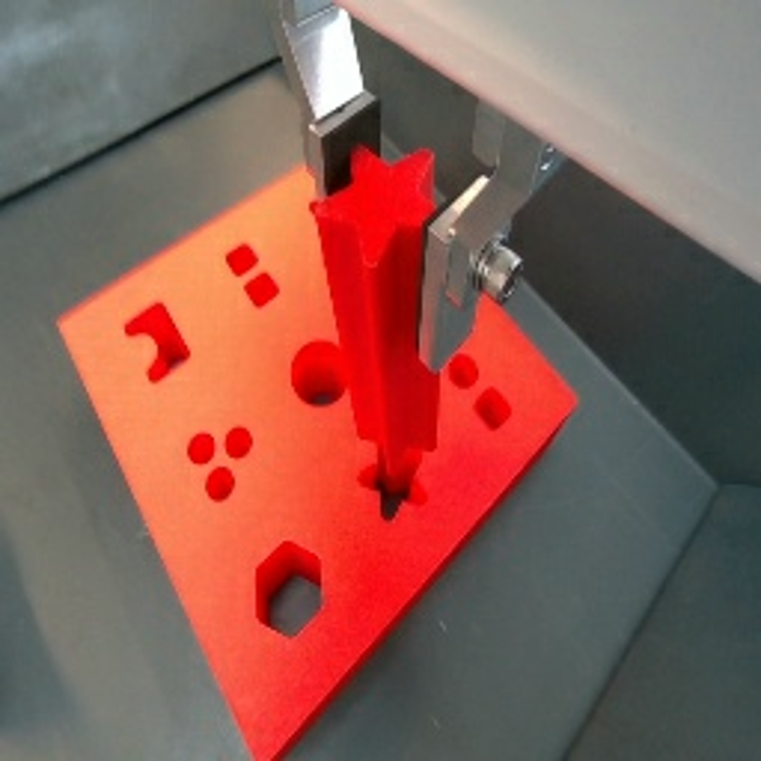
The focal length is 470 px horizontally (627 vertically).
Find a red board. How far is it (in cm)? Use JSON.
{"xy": [212, 370], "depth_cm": 27.8}
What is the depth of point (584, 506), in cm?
31.1
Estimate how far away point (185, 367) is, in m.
0.277
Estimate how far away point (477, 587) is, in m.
0.286
